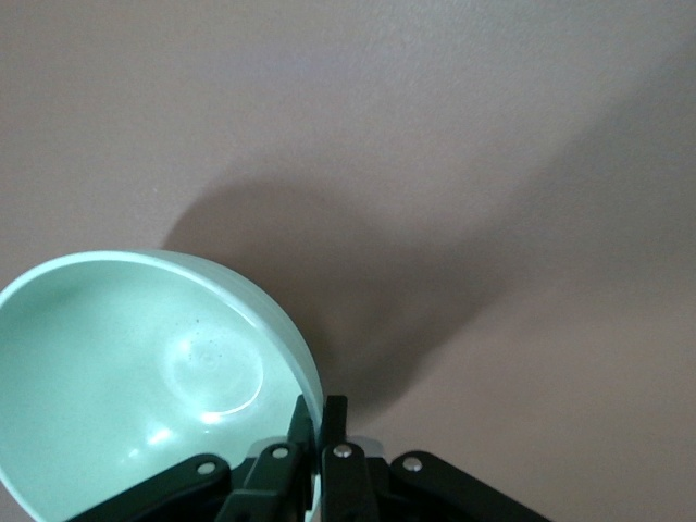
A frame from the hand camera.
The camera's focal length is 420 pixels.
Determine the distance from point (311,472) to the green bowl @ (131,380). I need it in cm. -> Approx. 11 cm.
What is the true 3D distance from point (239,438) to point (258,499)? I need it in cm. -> Approx. 12 cm.
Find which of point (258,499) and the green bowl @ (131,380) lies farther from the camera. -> The green bowl @ (131,380).
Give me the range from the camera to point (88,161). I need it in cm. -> Approx. 19 cm.
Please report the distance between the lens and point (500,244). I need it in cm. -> Approx. 18 cm.
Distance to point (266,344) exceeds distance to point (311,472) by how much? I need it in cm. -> Approx. 6 cm.
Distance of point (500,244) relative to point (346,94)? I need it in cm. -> Approx. 9 cm.
